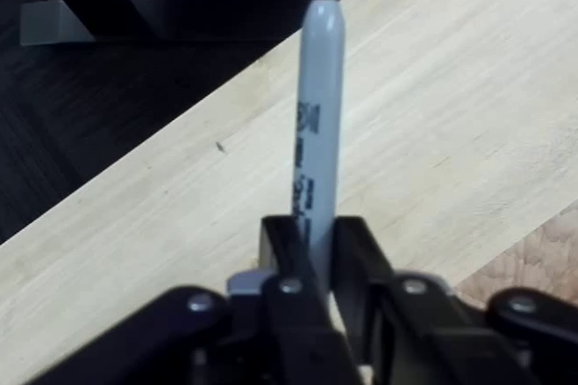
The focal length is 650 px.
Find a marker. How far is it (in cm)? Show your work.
Pixel: (323, 26)
Edge pixels: (295, 146), (338, 149)
Span in the image = sqrt((338 - 295)^2 + (149 - 146)^2) = 43 px
Physical span ≈ 1.1 cm
Distance = focal length * physical span / span in the image = 650 * 1.1 / 43 = 16.6 cm
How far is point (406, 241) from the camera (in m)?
0.327
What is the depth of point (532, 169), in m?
0.325
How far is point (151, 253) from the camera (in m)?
0.338
